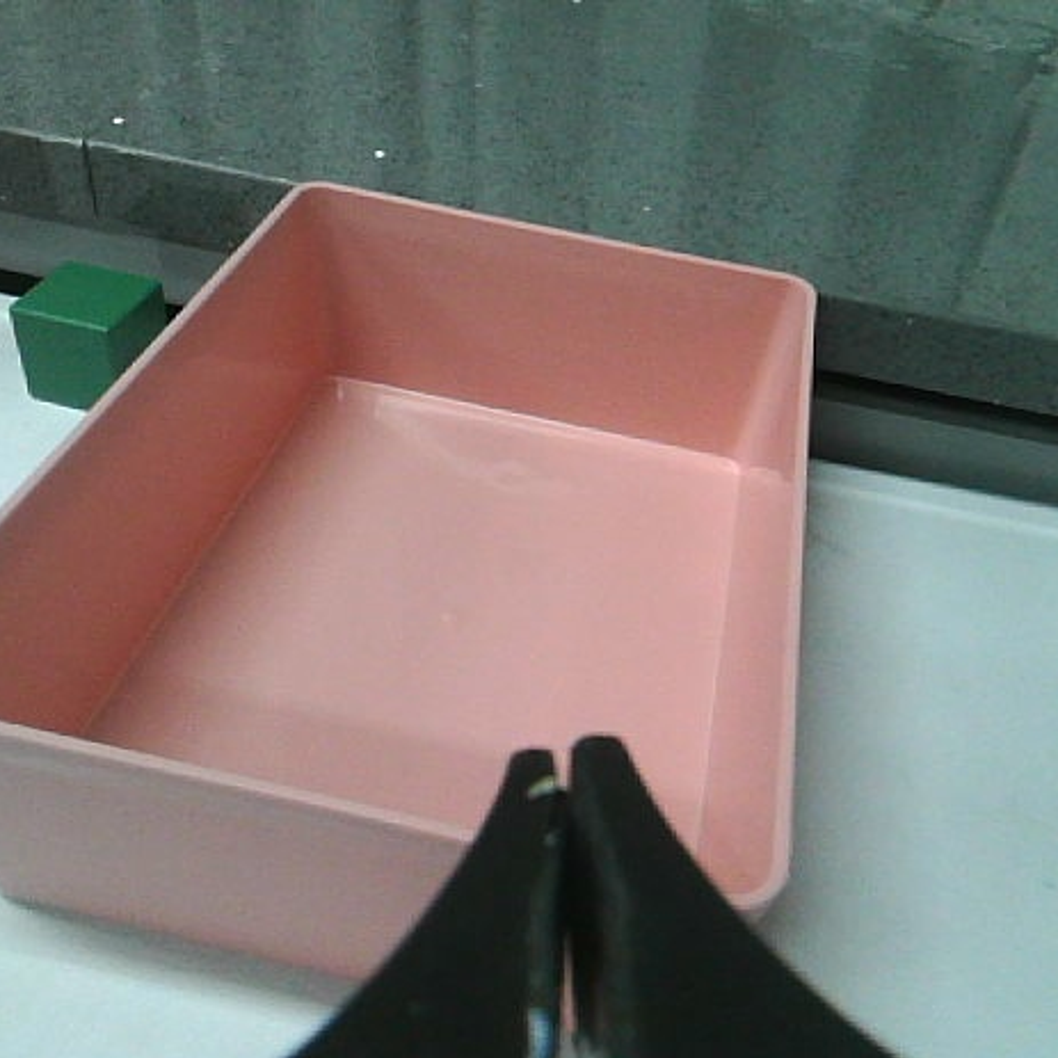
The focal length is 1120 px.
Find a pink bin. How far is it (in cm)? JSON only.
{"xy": [442, 497], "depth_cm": 51.4}
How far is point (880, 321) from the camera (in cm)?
51.4
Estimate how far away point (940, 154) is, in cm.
65.6
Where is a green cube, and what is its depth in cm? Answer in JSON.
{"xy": [87, 321], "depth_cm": 50.7}
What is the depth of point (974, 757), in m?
0.441
